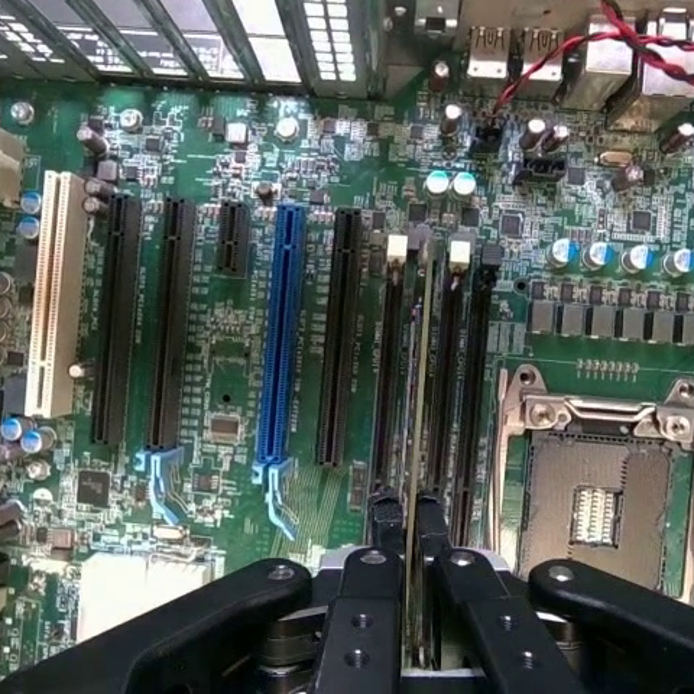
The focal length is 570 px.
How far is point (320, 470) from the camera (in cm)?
20.5
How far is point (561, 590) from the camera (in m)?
0.098
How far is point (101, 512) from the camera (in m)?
0.209
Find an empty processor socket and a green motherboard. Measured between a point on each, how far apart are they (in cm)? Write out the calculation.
Empty processor socket: at (599, 492), depth ≈ 19.9 cm
Green motherboard: at (229, 420), depth ≈ 20.6 cm
Offset in the image plane ≈ 13.4 cm
Depth offset = 20.6 - 19.9 = 0.7 cm
Straight-line distance = √(offset in the image plane² + depth offset²) = √(13.4² + 0.7²) = 13.4 cm
